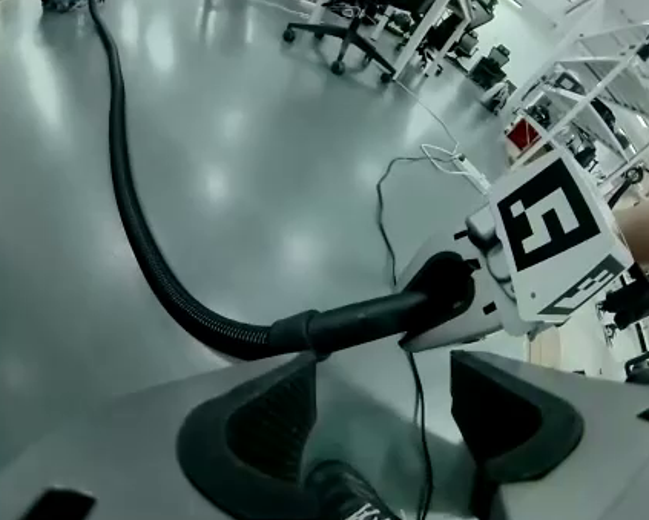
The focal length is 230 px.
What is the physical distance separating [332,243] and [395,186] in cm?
31.6

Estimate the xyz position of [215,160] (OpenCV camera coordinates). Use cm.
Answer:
(-25.4, -21.8, 49.7)

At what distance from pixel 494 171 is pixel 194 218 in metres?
1.49

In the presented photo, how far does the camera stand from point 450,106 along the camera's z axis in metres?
1.44

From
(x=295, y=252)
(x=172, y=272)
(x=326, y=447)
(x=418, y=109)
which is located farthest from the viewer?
(x=418, y=109)

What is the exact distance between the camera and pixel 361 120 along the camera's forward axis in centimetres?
78.7

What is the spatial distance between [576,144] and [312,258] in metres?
2.27

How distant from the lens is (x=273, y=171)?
0.54m

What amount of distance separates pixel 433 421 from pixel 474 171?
1.01m

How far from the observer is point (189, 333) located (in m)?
0.34

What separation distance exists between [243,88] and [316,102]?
261mm

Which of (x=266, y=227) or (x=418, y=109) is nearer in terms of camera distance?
(x=266, y=227)

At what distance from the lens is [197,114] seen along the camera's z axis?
21.35 inches

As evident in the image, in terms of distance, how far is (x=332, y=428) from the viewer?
1.087 ft

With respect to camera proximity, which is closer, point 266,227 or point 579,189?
point 579,189

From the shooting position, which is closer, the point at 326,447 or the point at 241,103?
the point at 326,447

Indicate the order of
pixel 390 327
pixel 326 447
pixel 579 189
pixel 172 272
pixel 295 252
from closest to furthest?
pixel 579 189 → pixel 390 327 → pixel 326 447 → pixel 172 272 → pixel 295 252

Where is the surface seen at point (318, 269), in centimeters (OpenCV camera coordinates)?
(-1.2, 1.8, 45.6)

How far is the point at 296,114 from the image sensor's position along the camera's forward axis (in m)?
0.67

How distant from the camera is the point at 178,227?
40.8 centimetres

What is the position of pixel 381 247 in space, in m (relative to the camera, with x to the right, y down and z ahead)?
(0.131, -0.028, 0.528)

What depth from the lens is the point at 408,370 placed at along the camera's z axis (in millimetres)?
409

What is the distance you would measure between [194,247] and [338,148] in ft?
1.59
